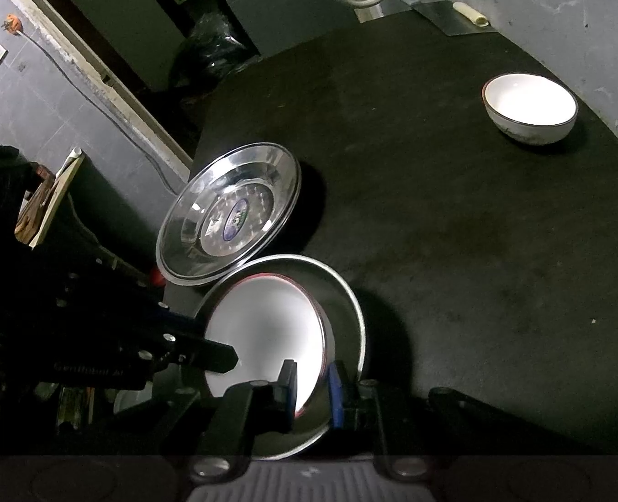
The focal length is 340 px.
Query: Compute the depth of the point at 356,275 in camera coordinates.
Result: The point at 356,275 appears at a camera distance of 24.8 cm.
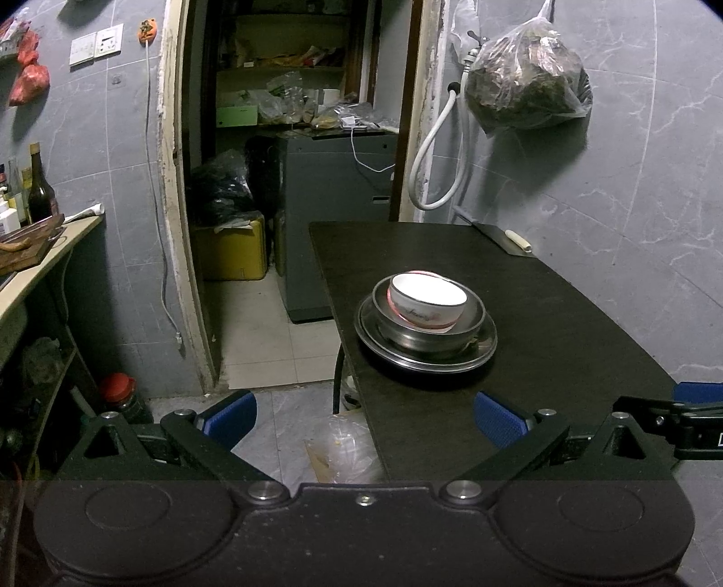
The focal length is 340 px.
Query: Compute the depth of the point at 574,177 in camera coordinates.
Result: The point at 574,177 appears at a camera distance of 53.9 cm.
